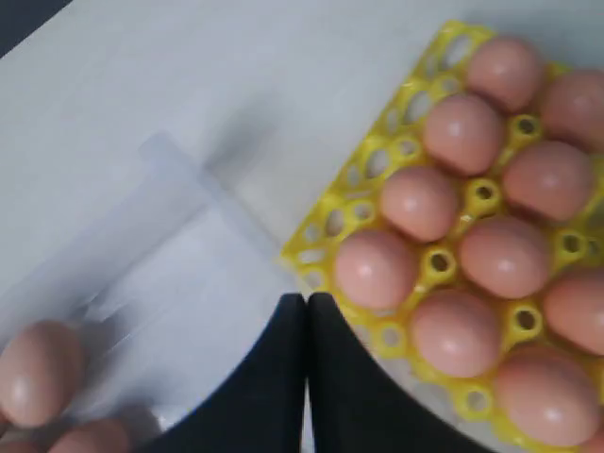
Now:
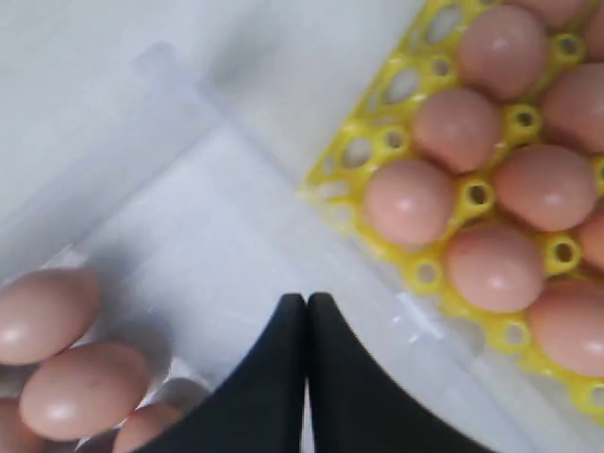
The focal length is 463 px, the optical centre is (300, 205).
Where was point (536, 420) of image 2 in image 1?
out of view
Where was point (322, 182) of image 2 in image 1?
[302, 249]
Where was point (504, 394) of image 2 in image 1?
out of view
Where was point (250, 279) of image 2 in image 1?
[238, 339]
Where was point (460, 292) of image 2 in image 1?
[424, 356]
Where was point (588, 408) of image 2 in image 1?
out of view
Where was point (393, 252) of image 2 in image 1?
[363, 316]
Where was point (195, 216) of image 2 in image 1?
[192, 278]
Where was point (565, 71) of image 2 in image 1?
[522, 148]
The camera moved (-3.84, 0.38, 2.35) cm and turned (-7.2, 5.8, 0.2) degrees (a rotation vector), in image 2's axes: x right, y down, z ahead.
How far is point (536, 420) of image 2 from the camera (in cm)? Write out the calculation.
In image 1: out of view, so can't triangulate
Estimated depth ~ 26.1 cm
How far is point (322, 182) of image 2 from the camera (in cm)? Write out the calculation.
In image 1: (302, 249)
Lens distortion: small
Without the rotation = (302, 249) rotated by (7.2, -5.8, -0.2) degrees = (255, 191)
Shift in x = 255 - 322 = -67 px
Pixels from centre = 255 - 300 = -45 px
Depth = (focal length * move right - pixels from centre * move ahead) / shift = (463 * (-3.84) - (-45) * 2.35) / (-67) = (-1777.92 - (-105.75)) / (-67) = -1672.17 / (-67) = 25.0 cm
